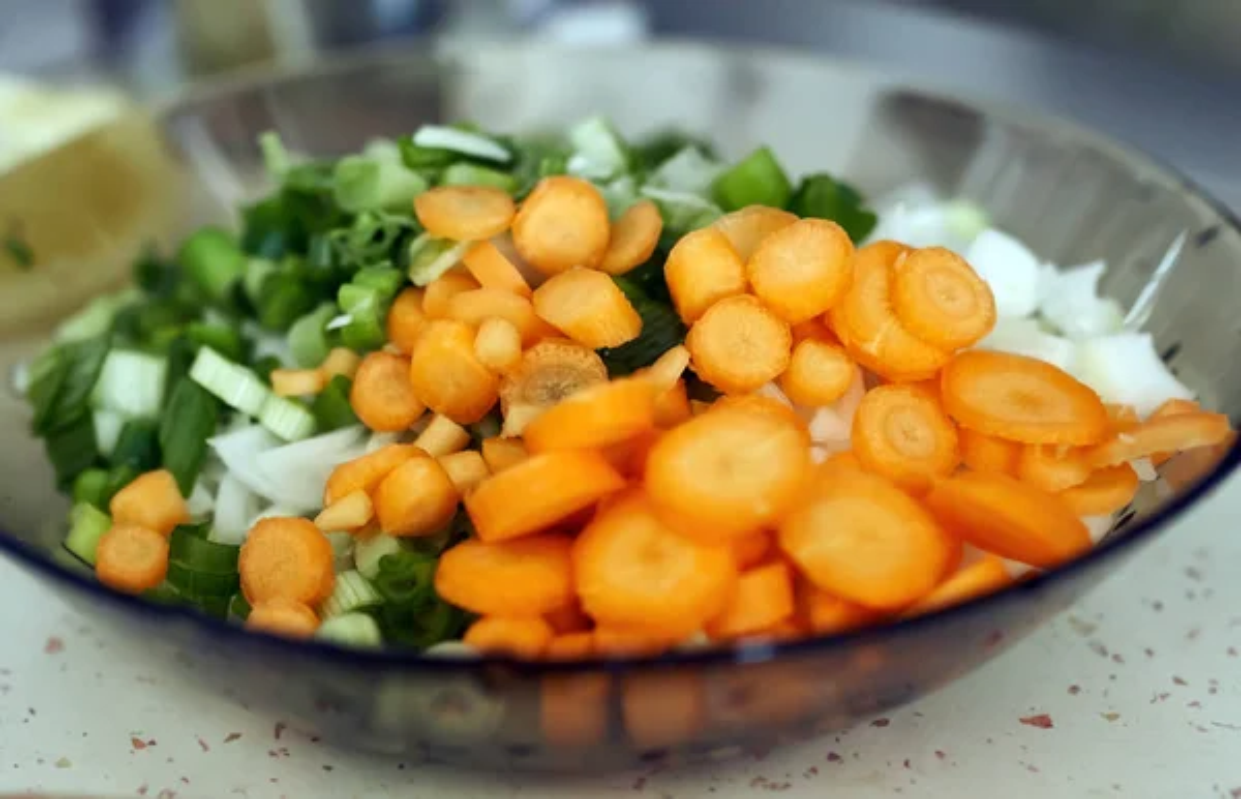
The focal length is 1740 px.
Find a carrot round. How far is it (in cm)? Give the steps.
Location: (1022, 400)
Endpoints: (942, 377), (1109, 425)
Span in pixels = sqrt((1109 - 942)^2 + (425 - 377)^2) = 174 px
Physical span: about 3.0 cm
Depth = focal length * physical span / span in pixels = 1740 * 3.0 / 174 = 30.0 cm
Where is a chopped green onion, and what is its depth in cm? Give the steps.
Location: (753, 183)
Endpoints: (714, 193), (787, 174)
Span in pixels = sqrt((787 - 714)^2 + (193 - 174)^2) = 75 px
Physical span: about 1.6 cm
Depth = focal length * physical span / span in pixels = 1740 * 1.6 / 75 = 37.1 cm
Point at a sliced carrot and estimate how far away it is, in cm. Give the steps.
Location: (867, 543)
Endpoints: (787, 518), (948, 568)
Span in pixels = sqrt((948 - 787)^2 + (568 - 518)^2) = 169 px
Physical span: about 2.7 cm
Depth = focal length * physical span / span in pixels = 1740 * 2.7 / 169 = 27.8 cm
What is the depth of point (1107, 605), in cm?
34.3
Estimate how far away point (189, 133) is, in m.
0.43
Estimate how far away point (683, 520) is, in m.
0.27
